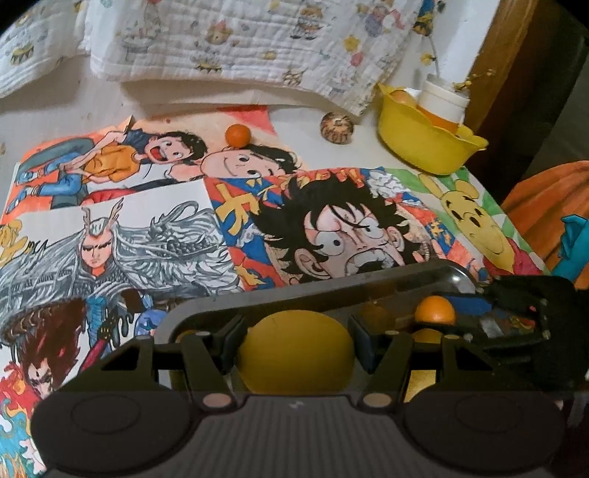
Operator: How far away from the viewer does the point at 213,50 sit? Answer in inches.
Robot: ~9.8 in
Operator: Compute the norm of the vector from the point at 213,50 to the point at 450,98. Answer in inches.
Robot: ~13.6 in
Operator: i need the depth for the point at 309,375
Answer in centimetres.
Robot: ~11.2 cm
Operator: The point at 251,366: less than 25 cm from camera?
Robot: yes
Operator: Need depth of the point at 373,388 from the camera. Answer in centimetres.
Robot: ~6.5 cm
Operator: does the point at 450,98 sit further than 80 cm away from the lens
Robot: no
